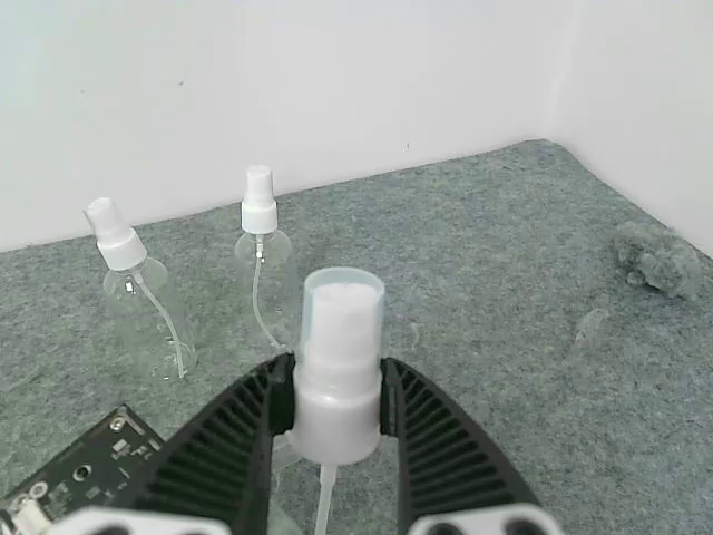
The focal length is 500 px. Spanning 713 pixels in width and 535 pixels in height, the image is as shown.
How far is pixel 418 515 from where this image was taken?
80mm

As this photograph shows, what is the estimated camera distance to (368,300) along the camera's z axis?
4.48 inches

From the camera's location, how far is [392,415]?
4.51 inches

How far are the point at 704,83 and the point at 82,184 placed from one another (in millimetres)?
520

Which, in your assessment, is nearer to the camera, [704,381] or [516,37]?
[704,381]

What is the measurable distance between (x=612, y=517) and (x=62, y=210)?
0.46 m

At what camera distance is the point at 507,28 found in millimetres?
468

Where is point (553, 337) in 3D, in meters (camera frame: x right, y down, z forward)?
(0.142, 0.050, 0.355)

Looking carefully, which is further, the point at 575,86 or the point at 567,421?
the point at 575,86

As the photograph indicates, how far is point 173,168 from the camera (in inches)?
17.42

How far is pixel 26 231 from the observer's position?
1.421ft

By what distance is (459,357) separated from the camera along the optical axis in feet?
1.11

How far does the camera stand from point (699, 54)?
0.41 metres

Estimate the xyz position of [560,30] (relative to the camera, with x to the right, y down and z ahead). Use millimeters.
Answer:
(203, -227, 489)

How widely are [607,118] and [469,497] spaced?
1.715 feet

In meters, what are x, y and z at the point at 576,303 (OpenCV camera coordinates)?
(0.167, 0.028, 0.375)

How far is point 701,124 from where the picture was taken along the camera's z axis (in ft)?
1.38

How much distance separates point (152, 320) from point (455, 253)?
9.31 inches

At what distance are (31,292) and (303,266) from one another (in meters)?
0.22

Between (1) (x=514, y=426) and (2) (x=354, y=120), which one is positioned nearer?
(1) (x=514, y=426)

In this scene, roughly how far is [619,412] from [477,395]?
87 mm
